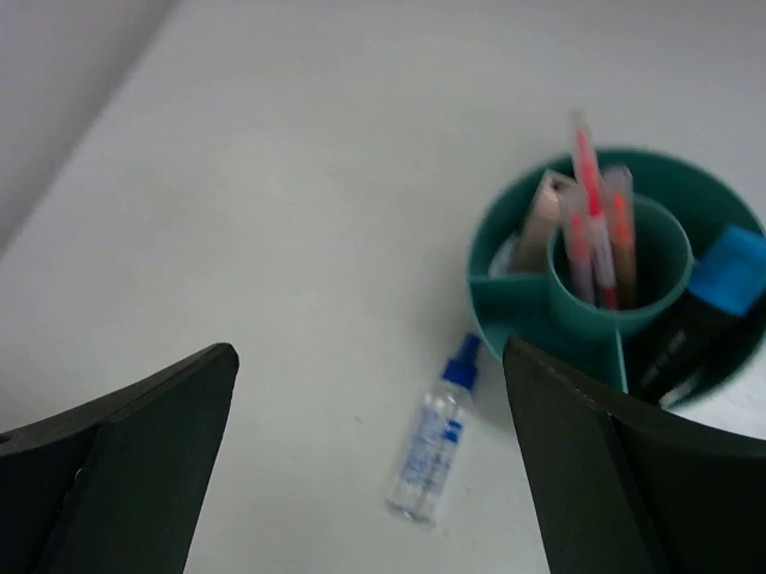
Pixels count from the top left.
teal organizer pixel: x=493, y=313
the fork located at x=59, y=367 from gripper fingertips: not in this picture
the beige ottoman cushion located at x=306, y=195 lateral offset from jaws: not visible
